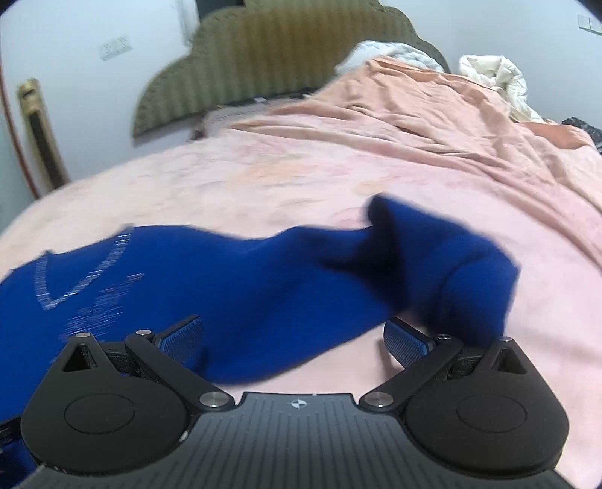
1. is the spot at (265, 412) closer than 4 cm to the camera
Reply YES or NO.
NO
2. The spot at (508, 129) closer than 60 cm to the lens? Reply YES or NO.
YES
3. What is the distance between the camera and the spot at (293, 325) in cm?
approx. 18.8 cm
4. Compare the spot at (202, 80) with the rumpled peach blanket @ (432, 112): which one is closer to the camera?
the rumpled peach blanket @ (432, 112)
5. farther from camera: the spot at (87, 318) or the spot at (142, 73)?
the spot at (142, 73)
6. Distance between the rumpled peach blanket @ (432, 112) and the spot at (293, 325) please
Answer in cm.
approx. 51.7 cm
7. What distance separates the spot at (516, 261) from the camera in cm?
approx. 20.0 cm
8. How far apart, point to point, are the spot at (265, 412) and the spot at (142, 73) in cm?
approx. 157.9 cm
